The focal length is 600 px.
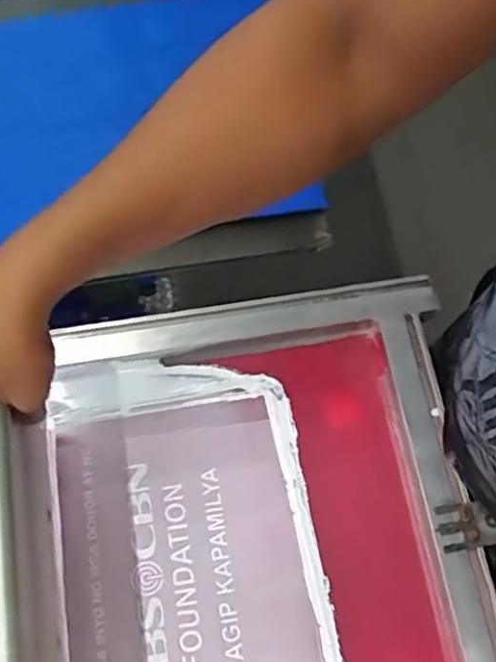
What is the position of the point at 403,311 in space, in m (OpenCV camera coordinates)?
(0.146, -0.011, 0.592)

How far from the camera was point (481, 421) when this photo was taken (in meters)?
0.38

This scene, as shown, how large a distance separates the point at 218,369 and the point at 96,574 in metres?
0.22

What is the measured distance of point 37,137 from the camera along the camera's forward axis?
753 millimetres

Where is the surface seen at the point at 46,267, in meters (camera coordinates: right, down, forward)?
(-0.118, -0.032, 0.356)

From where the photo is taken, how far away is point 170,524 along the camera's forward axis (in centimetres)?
51.6

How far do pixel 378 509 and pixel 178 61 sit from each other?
56.9cm

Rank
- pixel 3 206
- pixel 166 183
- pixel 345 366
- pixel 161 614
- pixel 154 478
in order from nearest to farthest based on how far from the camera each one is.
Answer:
1. pixel 166 183
2. pixel 161 614
3. pixel 154 478
4. pixel 345 366
5. pixel 3 206

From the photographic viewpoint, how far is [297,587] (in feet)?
1.64

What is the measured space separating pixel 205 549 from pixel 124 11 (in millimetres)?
631

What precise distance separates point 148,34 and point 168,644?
673 millimetres

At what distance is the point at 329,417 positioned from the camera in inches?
22.57

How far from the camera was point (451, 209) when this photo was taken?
1.08 m

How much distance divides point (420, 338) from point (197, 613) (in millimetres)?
326

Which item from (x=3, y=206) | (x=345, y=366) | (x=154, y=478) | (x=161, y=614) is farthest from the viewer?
(x=3, y=206)

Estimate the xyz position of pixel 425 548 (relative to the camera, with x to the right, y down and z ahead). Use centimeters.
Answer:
(15.4, 19.5, 51.0)

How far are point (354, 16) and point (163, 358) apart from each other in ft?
1.11

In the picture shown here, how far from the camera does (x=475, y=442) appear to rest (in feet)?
1.31

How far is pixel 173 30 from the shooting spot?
30.28 inches

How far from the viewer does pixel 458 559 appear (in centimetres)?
48.3

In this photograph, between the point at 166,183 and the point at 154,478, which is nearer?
the point at 166,183

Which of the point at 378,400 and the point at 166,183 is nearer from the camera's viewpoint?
the point at 166,183

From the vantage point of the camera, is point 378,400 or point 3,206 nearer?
point 378,400
